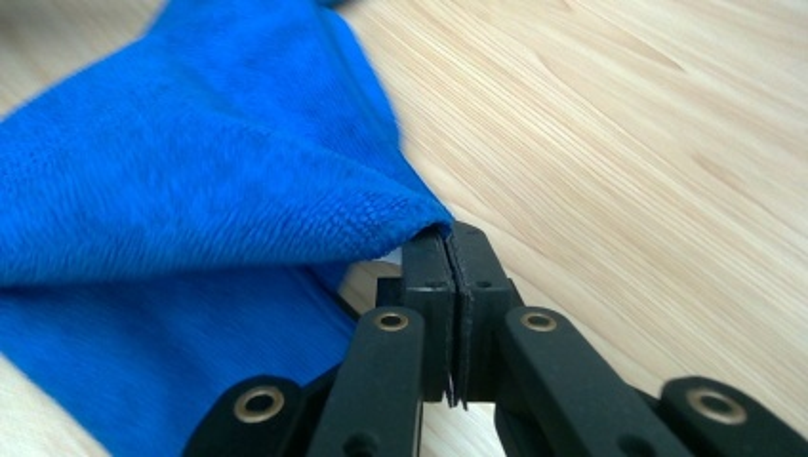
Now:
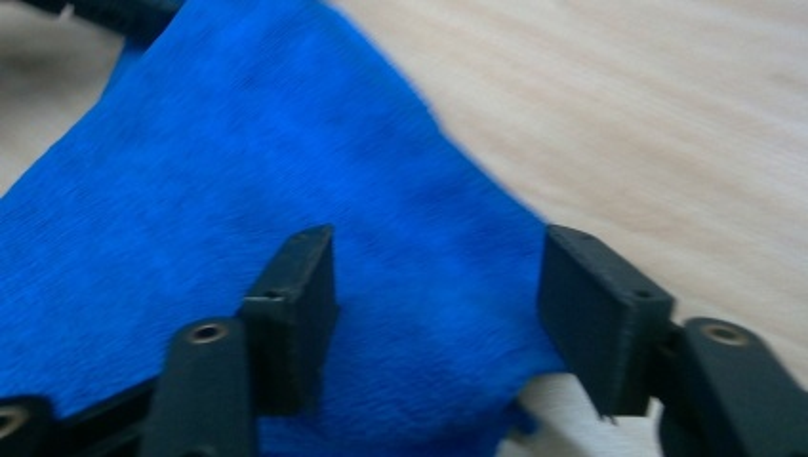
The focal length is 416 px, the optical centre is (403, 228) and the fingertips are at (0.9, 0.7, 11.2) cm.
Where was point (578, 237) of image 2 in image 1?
[465, 231]
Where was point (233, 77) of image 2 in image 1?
[239, 55]
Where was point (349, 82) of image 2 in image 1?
[338, 84]
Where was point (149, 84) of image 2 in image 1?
[174, 41]
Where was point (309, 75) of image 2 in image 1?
[302, 71]
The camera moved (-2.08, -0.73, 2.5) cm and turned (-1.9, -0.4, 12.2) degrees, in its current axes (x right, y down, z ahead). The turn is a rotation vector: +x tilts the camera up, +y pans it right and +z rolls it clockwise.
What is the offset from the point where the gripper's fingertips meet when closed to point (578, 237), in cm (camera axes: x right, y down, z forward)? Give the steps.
Same point in image 1: (465, 231)
Lens distortion: small
With the camera's turn undone = (465, 231) rotated by (1.9, 0.4, -12.2) degrees = (466, 204)
Disparity in x = 466 - 578 = -112 px
Pixels from centre = 466 - 403 = 63 px
Depth = (focal length * move right - pixels from centre * move ahead) / disparity = (416 * (-2.08) - 63 * 2.5) / (-112) = (-865.28 - 157.5) / (-112) = -1022.78 / (-112) = 9.1 cm
Right of the camera = (x - centre x) * depth / focal length = (578 - 403) * 9.1 / 416 = 3.8 cm
Down from the camera = (y - centre y) * depth / focal length = (237 - 228) * 9.1 / 416 = 0.2 cm
Offset = (right, down, depth) - fingertips = (3.8, 0.2, 9.1) - (0.9, 0.7, 11.2) = (2.9, -0.5, -2.1) cm
Between the fingers? maybe
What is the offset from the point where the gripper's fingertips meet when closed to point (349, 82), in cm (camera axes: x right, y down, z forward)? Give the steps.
Same point in image 1: (338, 84)
Lens distortion: small
With the camera's turn undone = (338, 84) rotated by (1.9, 0.4, -12.2) degrees = (310, 86)
Disparity in x = 310 - 349 = -39 px
Pixels from centre = 310 - 403 = -93 px
Depth = (focal length * move right - pixels from centre * move ahead) / disparity = (416 * (-2.08) - (-93) * 2.5) / (-39) = (-865.28 - (-232.5)) / (-39) = -632.78 / (-39) = 16.2 cm
Right of the camera = (x - centre x) * depth / focal length = (349 - 403) * 16.2 / 416 = -2.1 cm
Down from the camera = (y - centre y) * depth / focal length = (82 - 228) * 16.2 / 416 = -5.7 cm
Offset = (right, down, depth) - fingertips = (-2.1, -5.7, 16.2) - (0.9, 0.7, 11.2) = (-3.0, -6.4, 5.0) cm
Between the fingers? no
